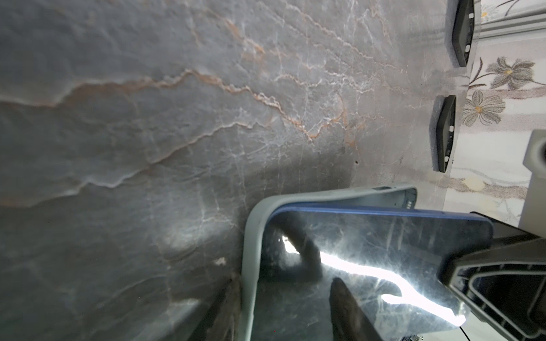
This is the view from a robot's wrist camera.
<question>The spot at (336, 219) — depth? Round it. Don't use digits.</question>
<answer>ten centimetres</answer>
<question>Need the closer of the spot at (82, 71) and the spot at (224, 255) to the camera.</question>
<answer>the spot at (82, 71)</answer>
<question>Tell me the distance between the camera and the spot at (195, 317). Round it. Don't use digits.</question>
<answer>nine centimetres</answer>
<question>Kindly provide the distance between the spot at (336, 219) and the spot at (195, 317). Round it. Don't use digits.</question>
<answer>seven centimetres</answer>
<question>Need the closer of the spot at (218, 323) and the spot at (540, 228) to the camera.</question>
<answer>the spot at (218, 323)</answer>
